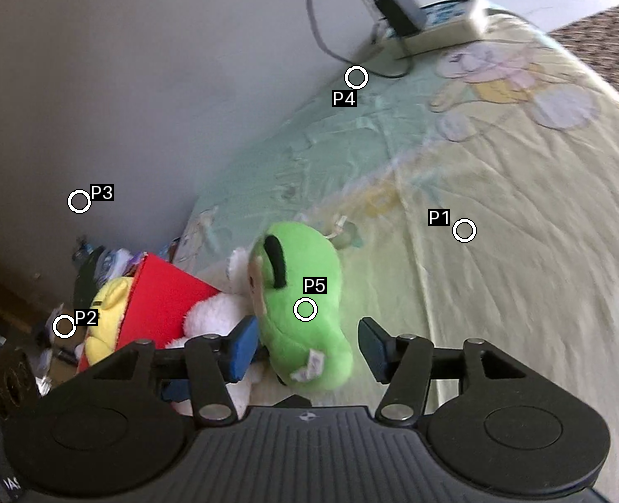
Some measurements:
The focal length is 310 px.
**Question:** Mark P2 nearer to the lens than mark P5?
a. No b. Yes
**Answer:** a

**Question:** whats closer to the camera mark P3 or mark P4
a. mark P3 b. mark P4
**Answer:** b

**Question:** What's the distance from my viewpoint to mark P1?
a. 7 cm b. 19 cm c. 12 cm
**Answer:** b

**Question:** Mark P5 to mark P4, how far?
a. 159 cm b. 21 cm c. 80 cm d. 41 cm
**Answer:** d

